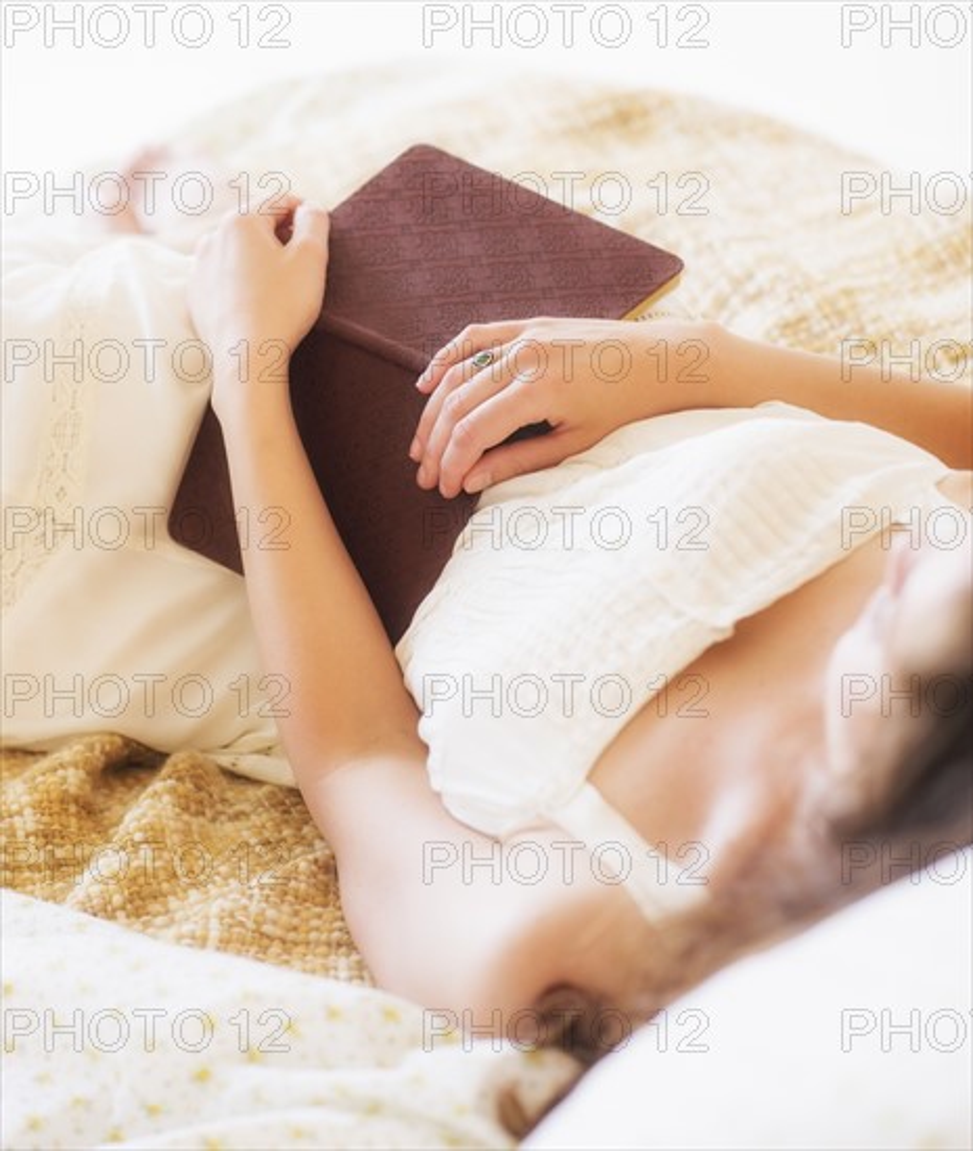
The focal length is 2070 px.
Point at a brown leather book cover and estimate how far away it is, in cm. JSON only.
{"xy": [388, 342], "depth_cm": 106.7}
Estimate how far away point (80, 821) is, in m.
1.02
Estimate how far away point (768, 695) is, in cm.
91.3
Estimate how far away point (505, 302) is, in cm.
109.7
